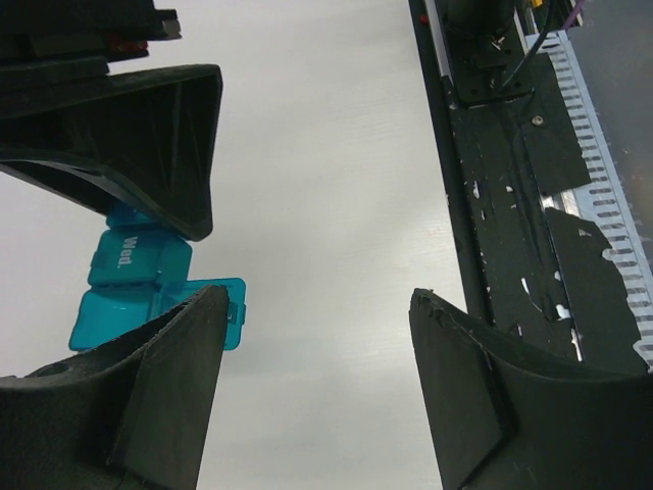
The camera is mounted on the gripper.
- Find the depth of point (446,70). [cm]
- 40.8 centimeters, roughly.
- Tell me whether point (404,102) is closer to the camera than point (589,177).
- Nope.
- Along the viewing direction, how far away is point (521,83)? [cm]
- 38.1 centimeters.
- Determine whether point (542,120) is positioned at a distance of less than 80 centimeters from the camera.
- Yep.
- From where this photo was taken, how far away is point (571,161)? [cm]
- 35.4 centimeters from the camera.
- Please tell me the depth of point (400,288) as seen from the camera. [cm]
- The depth is 34.7 centimeters.
